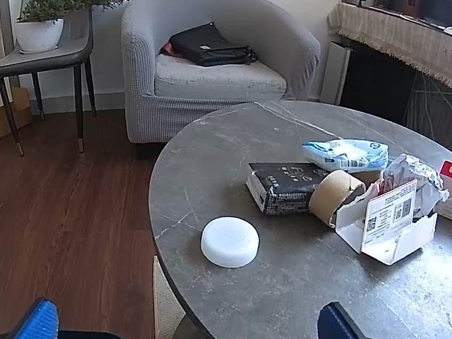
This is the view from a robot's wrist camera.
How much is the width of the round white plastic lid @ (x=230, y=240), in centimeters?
I'd put it at 3.9 centimeters.
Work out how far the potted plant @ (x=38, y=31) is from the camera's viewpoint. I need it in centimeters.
110.9 centimeters or so.
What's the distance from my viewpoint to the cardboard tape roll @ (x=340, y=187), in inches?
Estimated at 8.8 inches.
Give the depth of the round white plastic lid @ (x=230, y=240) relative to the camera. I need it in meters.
Roughly 0.220 meters.
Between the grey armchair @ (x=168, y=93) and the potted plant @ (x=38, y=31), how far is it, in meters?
Close to 0.645 meters.
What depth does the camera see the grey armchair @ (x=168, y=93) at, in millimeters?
1075 millimeters.
